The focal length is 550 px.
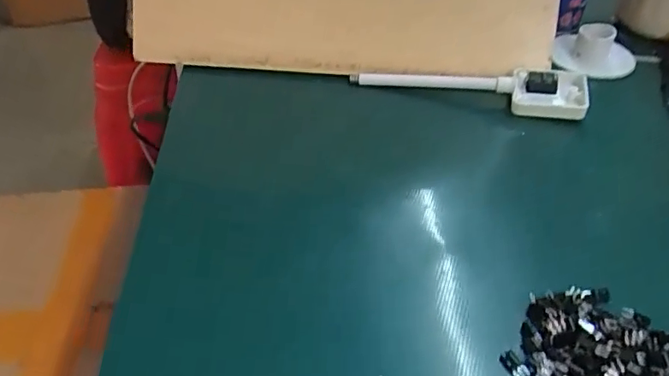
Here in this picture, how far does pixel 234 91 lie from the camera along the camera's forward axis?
0.41 meters

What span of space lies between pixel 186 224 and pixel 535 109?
0.30m

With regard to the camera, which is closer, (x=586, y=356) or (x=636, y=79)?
(x=586, y=356)

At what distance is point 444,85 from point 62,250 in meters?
0.53

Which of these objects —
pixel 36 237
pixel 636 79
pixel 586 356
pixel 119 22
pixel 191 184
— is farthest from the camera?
pixel 119 22

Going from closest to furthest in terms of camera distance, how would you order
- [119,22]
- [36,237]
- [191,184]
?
[191,184], [36,237], [119,22]

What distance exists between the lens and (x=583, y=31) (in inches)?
17.03

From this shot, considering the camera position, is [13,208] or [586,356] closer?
[586,356]

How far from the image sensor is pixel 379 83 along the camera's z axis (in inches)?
15.53

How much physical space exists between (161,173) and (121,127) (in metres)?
0.72

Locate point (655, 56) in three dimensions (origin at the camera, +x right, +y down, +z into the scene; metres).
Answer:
(0.261, -0.107, 0.444)

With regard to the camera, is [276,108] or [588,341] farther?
[276,108]

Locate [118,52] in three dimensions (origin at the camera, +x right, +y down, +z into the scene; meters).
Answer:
(-0.410, -0.257, 1.034)

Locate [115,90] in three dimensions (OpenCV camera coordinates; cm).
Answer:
(-41.4, -18.6, 103.3)

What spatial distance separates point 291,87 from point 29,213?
1.655 ft

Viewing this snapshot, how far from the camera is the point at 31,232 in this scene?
2.316 ft

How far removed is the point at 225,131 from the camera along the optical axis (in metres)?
0.44

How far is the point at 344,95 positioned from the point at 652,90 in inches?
8.92

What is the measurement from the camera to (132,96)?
537 mm

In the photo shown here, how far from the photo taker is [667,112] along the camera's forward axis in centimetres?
38.7

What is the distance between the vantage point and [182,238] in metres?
0.48

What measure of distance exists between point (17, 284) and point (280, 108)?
0.44 m

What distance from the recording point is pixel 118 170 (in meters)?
1.23
